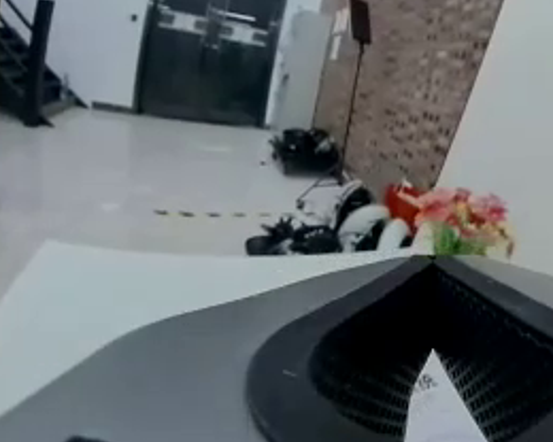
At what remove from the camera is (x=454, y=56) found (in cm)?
148.6

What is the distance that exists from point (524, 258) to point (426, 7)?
72.34 inches

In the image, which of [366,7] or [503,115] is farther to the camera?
[366,7]

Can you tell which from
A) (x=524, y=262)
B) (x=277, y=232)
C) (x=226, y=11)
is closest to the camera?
(x=524, y=262)

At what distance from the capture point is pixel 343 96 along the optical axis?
3230 mm

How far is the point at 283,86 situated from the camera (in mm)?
4099

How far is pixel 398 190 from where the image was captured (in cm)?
194.9

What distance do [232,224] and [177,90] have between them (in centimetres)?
332.5

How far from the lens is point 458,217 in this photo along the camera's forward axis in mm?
446

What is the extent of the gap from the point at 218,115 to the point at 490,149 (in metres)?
4.574

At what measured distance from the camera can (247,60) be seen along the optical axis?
15.442ft

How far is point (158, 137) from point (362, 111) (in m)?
2.493

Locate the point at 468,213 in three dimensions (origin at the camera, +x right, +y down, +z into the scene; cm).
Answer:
(29.0, 0.5, 45.1)

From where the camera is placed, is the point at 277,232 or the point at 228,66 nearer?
the point at 277,232

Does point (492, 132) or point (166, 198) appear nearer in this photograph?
point (492, 132)

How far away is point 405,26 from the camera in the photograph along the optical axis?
1.990 meters

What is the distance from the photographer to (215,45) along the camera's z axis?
4.559m

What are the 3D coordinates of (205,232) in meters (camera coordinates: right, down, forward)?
(-0.441, 0.079, 2.218)

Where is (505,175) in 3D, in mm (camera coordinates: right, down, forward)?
(810, -118, 974)

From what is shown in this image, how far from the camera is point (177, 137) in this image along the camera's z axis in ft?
13.525

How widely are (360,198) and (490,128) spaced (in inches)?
45.10

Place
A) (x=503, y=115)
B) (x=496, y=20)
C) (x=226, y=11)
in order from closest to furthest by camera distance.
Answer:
(x=503, y=115)
(x=496, y=20)
(x=226, y=11)

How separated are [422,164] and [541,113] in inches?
42.82
